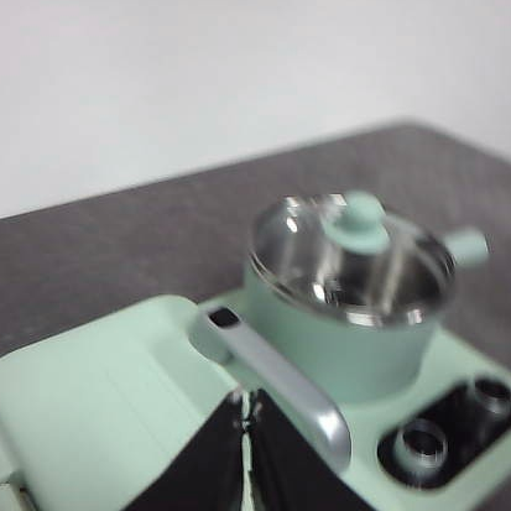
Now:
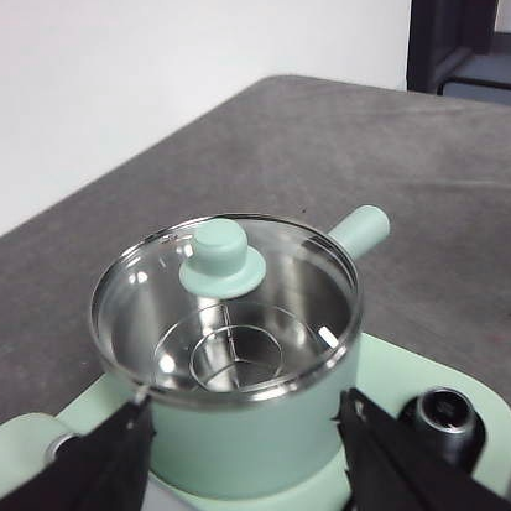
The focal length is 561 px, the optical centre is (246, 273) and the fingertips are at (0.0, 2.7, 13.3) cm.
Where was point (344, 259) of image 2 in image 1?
[447, 258]
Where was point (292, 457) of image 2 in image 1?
[362, 379]
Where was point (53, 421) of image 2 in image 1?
[196, 306]
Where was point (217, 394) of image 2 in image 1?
[325, 307]
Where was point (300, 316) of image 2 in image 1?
[391, 295]
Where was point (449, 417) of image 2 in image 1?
[493, 397]
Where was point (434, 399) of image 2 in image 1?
[486, 381]
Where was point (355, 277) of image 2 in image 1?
[453, 276]
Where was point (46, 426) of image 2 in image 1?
[192, 307]
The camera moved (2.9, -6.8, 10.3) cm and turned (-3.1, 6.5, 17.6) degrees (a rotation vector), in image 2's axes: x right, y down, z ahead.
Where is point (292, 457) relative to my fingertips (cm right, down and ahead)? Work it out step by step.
Match in image 1: (362, 379)
Lens distortion: small
Without the rotation = (362, 379) rotated by (3.1, -6.5, -17.6) degrees = (318, 317)
Parallax in y = 317 − 457 = -140 px
Pixels from centre = 317 − 273 = 44 px
Depth = (focal length × move down − pixels from centre × move ahead) / parallax = (561 × (-6.8) − 44 × 10.3) / (-140) = (-3814.8 − 453.2) / (-140) = -4268 / (-140) = 30.5 cm
Right of the camera = (x − centre x) × depth / focal length = (292 − 246) × 30.5 / 561 = 2.5 cm
Down from the camera = (y − centre y) × depth / focal length = (457 − 273) × 30.5 / 561 = 10.0 cm
From the fingertips = (right, down, depth) − fingertips = (2.5, 10.0, 30.5) − (0.0, 2.7, 13.3) = (2.5, 7.3, 17.2) cm
Between the fingers? no
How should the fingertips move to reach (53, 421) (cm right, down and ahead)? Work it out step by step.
Match in image 1: (196, 306)
Lens distortion: small
Without the rotation = (196, 306) rotated by (3.1, -6.5, -17.6) degrees = (140, 300)
Parallax in y = 300 − 421 = -121 px
Pixels from centre = 300 − 273 = 27 px
Depth = (focal length × move down − pixels from centre × move ahead) / parallax = (561 × (-6.8) − 27 × 10.3) / (-121) = (-3814.8 − 278.1) / (-121) = -4092.9 / (-121) = 33.8 cm
Right of the camera = (x − centre x) × depth / focal length = (53 − 246) × 33.8 / 561 = -11.6 cm
Down from the camera = (y − centre y) × depth / focal length = (421 − 273) × 33.8 / 561 = 8.9 cm
From the fingertips = (right, down, depth) − fingertips = (-11.6, 8.9, 33.8) − (0.0, 2.7, 13.3) = (-11.6, 6.2, 20.5) cm
Between the fingers? no
